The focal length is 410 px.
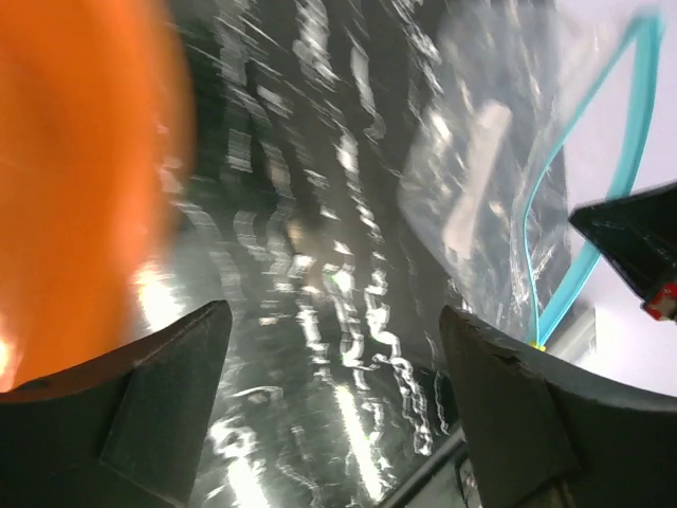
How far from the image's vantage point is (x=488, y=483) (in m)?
0.100

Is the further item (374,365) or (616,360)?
(616,360)

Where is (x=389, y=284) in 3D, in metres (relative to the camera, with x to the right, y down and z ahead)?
(0.049, 0.026, 0.407)

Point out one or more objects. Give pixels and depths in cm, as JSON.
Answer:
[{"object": "bag", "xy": [497, 180], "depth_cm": 49.4}]

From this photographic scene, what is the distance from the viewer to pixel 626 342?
0.720 metres

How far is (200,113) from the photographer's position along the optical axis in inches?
10.85

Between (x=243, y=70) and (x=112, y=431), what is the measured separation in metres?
0.274

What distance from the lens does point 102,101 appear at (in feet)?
0.790

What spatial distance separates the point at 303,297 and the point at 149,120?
0.570ft

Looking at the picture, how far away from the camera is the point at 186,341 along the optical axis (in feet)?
0.340

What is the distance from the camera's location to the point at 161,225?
0.886 ft

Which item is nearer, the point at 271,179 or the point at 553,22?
the point at 271,179

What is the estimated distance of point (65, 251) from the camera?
0.239 meters

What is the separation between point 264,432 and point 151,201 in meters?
0.205

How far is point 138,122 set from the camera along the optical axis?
0.254m

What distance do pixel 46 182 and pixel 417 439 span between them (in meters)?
0.429

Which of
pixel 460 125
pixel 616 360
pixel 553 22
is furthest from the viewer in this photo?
pixel 616 360

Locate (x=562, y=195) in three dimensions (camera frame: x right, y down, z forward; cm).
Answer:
(32.5, -9.2, 59.9)
